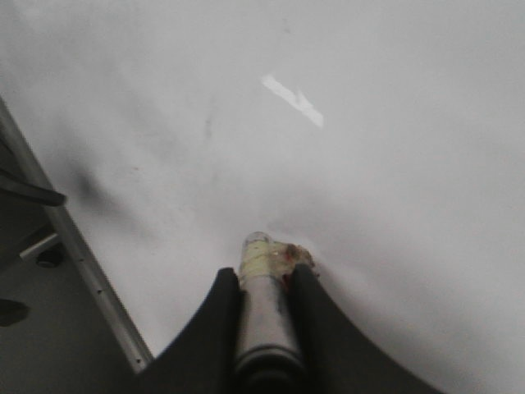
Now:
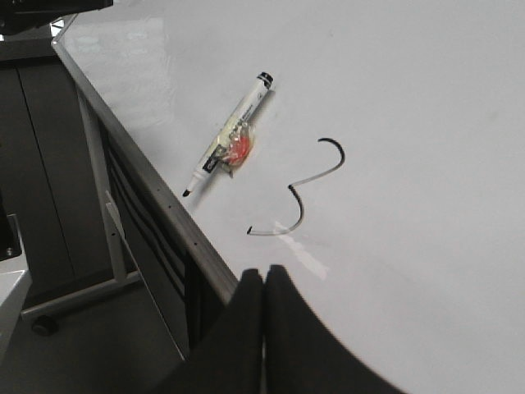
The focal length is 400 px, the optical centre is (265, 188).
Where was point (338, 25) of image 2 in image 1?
[282, 11]
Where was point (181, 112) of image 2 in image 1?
[81, 135]
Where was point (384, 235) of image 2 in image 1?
out of view
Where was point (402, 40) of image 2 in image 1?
[398, 70]
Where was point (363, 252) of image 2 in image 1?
out of view
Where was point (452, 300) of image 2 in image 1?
out of view
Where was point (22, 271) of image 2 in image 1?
out of view
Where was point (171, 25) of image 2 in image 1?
out of view
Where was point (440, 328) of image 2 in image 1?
out of view
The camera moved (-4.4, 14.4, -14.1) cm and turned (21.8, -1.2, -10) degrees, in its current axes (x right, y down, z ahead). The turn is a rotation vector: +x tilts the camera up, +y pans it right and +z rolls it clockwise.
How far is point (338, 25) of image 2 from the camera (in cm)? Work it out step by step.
Match in image 1: (282, 11)
Lens distortion: small
Corrected for the turn = (282, 11) rotated by (-21.8, 1.2, 10) degrees = (304, 178)
Shift in y = 178 - 25 = 153 px
Pixels from centre = 178 - 188 = -10 px
Depth = (focal length * move down - pixels from centre * move ahead) / shift = (400 * 14.4 - (-10) * (-14.1)) / 153 = (5760 - 141) / 153 = 5619 / 153 = 36.7 cm
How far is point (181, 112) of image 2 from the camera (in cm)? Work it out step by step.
Match in image 1: (81, 135)
Lens distortion: small
Corrected for the turn = (81, 135) rotated by (-21.8, 1.2, 10) degrees = (88, 258)
Shift in y = 258 - 112 = 146 px
Pixels from centre = 258 - 188 = 70 px
Depth = (focal length * move down - pixels from centre * move ahead) / shift = (400 * 14.4 - 70 * (-14.1)) / 146 = (5760 - (-987)) / 146 = 6747 / 146 = 46.2 cm
